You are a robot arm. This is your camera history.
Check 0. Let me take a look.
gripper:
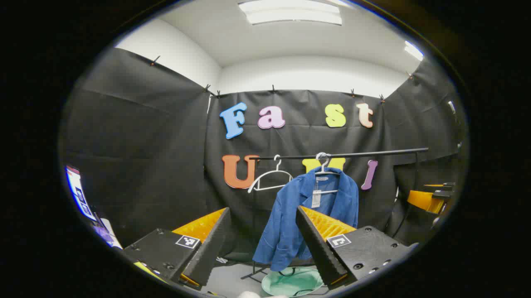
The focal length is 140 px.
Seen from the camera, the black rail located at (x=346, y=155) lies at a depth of 0.420 m.
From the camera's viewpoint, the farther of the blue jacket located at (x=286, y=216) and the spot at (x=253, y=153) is the spot at (x=253, y=153).
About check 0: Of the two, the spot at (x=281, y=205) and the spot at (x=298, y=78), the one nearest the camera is the spot at (x=281, y=205).
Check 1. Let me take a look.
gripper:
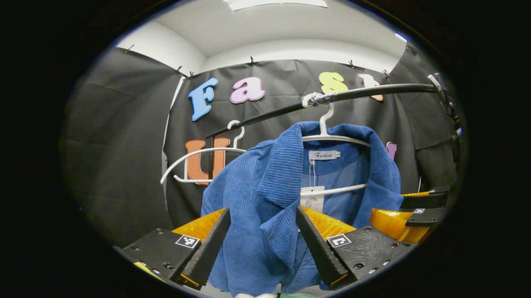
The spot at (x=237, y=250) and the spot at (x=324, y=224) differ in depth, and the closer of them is the spot at (x=324, y=224).
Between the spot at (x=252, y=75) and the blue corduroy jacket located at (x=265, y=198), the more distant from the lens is the spot at (x=252, y=75).
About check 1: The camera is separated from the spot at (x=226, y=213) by 0.127 m.
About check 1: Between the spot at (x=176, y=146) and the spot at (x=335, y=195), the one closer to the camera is the spot at (x=335, y=195).
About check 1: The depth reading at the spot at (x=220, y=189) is 0.173 m.
